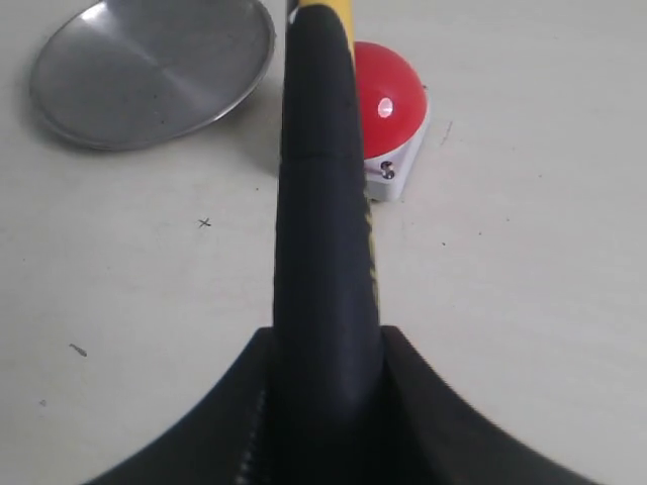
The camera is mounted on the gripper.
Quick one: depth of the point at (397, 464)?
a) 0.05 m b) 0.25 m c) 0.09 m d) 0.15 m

c

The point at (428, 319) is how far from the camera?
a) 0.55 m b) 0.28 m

b

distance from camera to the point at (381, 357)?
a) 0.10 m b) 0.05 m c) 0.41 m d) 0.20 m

a

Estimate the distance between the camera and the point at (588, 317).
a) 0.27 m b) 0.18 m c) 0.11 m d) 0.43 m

a

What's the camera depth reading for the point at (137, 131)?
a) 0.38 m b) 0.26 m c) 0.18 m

a

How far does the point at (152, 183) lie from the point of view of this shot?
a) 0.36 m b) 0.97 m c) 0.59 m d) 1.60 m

a

